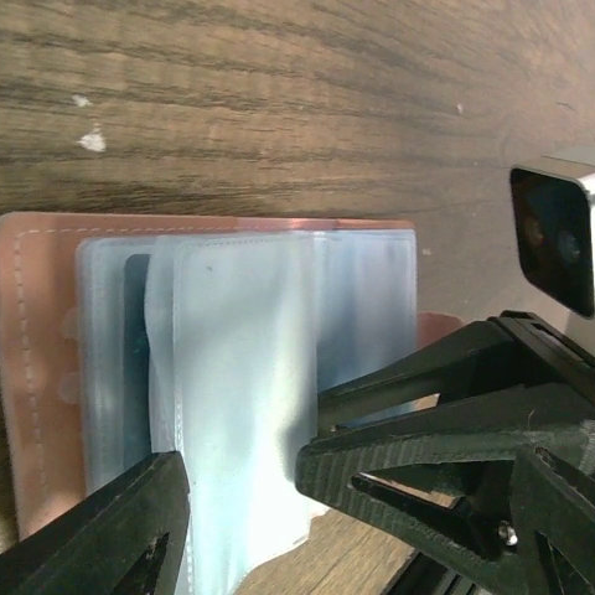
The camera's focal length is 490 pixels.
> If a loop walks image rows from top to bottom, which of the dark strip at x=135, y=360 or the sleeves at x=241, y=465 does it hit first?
the dark strip
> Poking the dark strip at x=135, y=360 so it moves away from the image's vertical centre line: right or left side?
right
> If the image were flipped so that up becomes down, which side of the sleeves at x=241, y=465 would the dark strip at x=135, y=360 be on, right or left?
left
